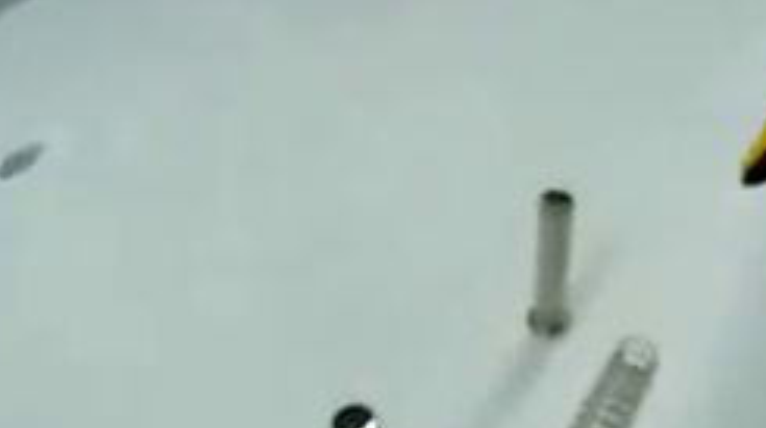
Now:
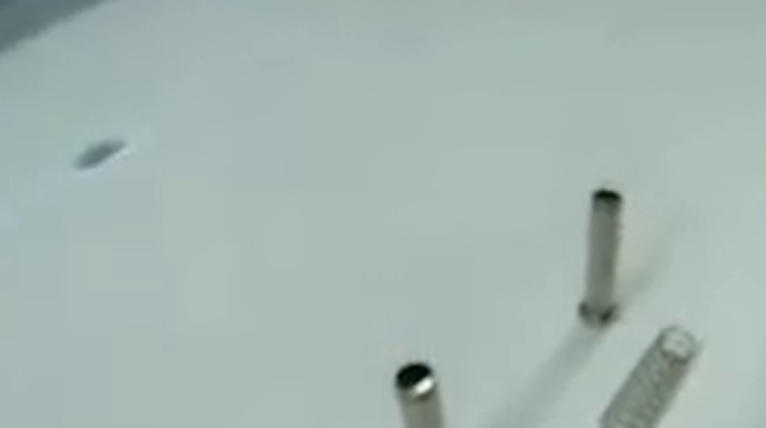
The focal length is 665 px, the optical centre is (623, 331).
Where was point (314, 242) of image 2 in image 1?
[244, 256]
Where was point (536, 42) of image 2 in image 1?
[471, 29]
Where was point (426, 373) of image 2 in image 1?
[367, 417]
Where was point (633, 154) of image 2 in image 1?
[576, 152]
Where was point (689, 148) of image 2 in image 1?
[635, 139]
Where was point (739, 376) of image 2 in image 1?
[702, 387]
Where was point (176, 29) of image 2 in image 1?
[102, 28]
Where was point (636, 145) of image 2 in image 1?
[579, 142]
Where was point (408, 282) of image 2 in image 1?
[344, 298]
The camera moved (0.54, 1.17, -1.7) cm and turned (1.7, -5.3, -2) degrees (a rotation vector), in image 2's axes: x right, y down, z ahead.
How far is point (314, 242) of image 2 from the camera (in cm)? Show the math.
In image 1: (244, 256)
Lens distortion: too large to triangulate
Depth by eye ≈ 29.5 cm
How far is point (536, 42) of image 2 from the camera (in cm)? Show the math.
In image 1: (471, 29)
Lens distortion: too large to triangulate
Depth by eye ≈ 49.7 cm
